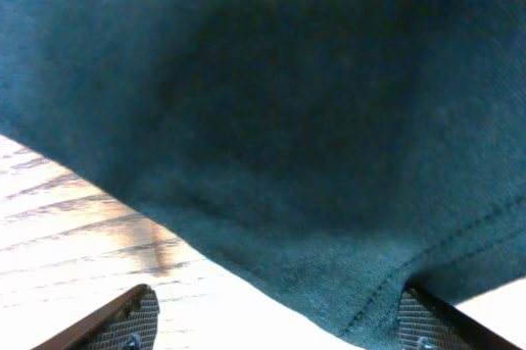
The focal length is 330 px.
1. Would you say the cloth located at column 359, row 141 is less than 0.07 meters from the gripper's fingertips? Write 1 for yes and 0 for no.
1
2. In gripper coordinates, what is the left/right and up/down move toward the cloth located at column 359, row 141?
0.020 meters right / 0.047 meters up
